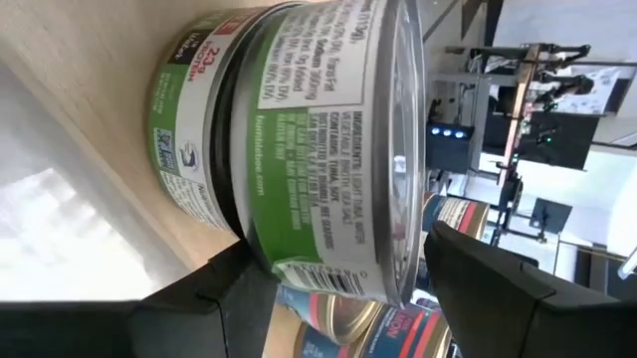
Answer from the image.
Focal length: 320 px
**Question:** For this image, determine the depth of the green-labelled round metal tin at pixel x=298, y=149. Report lengths in centimetres.
**Answer:** 7 centimeters

**Question:** For this image, determine the depth of the point at x=570, y=172. Report lengths in centimetres.
**Answer:** 333 centimeters

**Question:** For this image, determine the depth of the point at x=273, y=312. Report lengths in centimetres.
**Answer:** 19 centimeters

**Question:** For this image, determine the depth of the point at x=503, y=192. Report lengths in centimetres.
**Answer:** 334 centimeters

